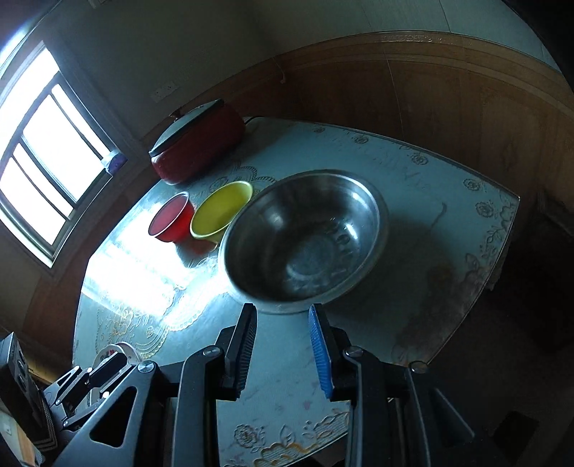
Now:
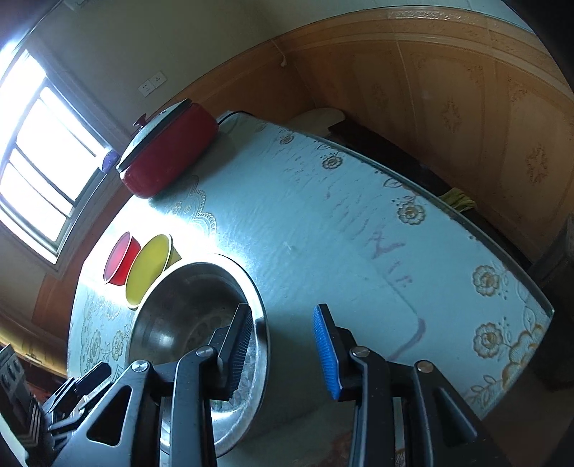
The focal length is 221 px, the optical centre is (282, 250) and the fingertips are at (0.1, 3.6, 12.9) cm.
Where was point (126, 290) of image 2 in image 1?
[193, 228]
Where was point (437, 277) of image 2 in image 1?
[443, 184]
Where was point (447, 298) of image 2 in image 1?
[453, 193]
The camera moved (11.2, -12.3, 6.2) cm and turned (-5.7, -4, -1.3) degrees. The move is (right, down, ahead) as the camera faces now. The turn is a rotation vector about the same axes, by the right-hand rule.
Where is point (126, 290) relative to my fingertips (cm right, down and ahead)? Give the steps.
Same point in image 1: (193, 228)
Lens distortion: too large to triangulate
Depth by eye ≈ 25.9 cm
Right of the camera ≈ -22.7 cm
Down from the camera ≈ 5.8 cm
Offset = (right, down, depth) − fingertips = (-22.7, 5.8, 25.9) − (0.1, 3.6, 12.9) = (-22.8, 2.2, 13.0) cm
Would closing now pinch that exact spot? no
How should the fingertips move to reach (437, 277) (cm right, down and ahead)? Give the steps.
Same point in image 1: (443, 184)
Lens distortion: too large to triangulate
Depth by eye ≈ 13.7 cm
Right of the camera ≈ 11.9 cm
Down from the camera ≈ 2.0 cm
Offset = (right, down, depth) − fingertips = (11.9, 2.0, 13.7) − (0.1, 3.6, 12.9) = (11.8, -1.6, 0.8) cm
Would closing now pinch that exact spot? no
